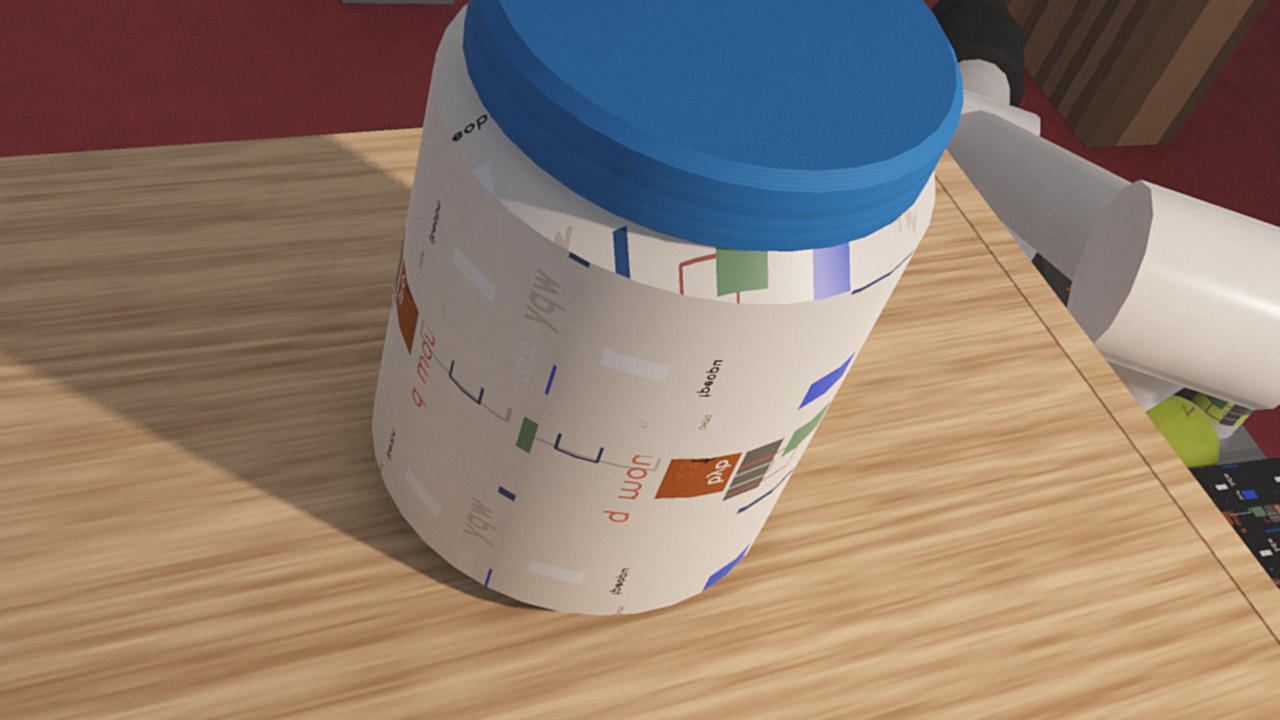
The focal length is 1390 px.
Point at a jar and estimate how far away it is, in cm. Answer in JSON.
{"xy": [645, 276], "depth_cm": 18.8}
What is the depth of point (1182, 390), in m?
1.00
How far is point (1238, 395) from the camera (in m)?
0.51
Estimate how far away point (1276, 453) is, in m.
2.02
